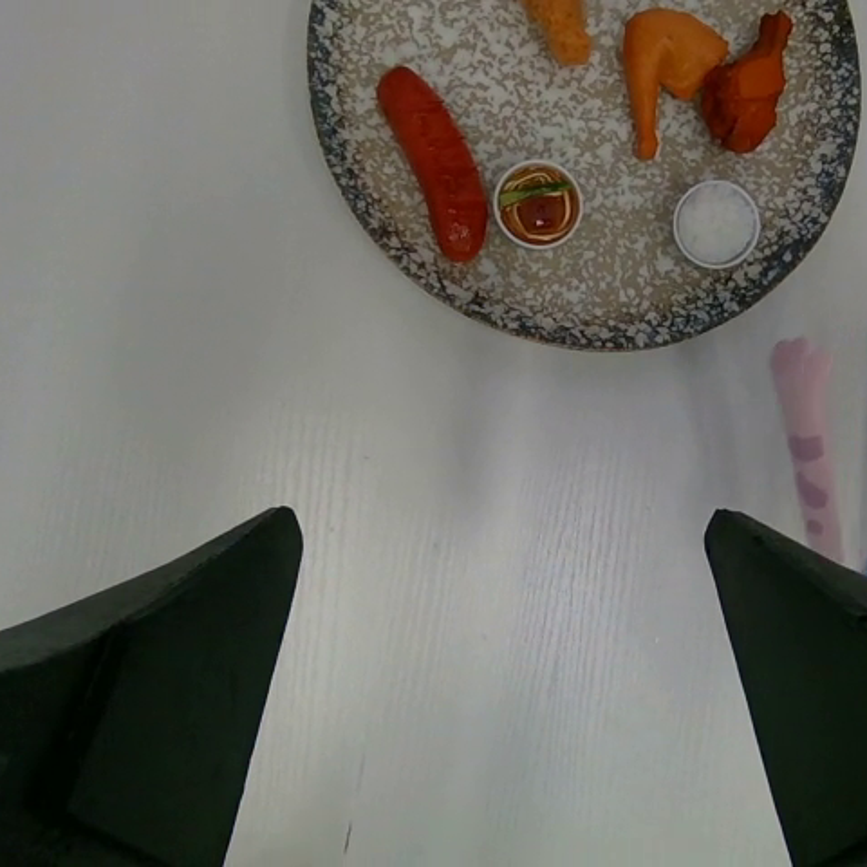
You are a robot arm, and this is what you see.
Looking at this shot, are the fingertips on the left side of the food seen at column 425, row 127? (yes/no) no
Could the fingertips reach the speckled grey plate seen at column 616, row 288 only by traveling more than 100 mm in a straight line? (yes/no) yes
